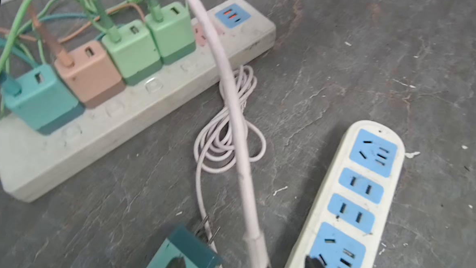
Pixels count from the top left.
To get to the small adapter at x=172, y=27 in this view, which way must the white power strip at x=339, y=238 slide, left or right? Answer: left
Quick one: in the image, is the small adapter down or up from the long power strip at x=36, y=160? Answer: up
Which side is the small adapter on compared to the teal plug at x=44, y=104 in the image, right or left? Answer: right
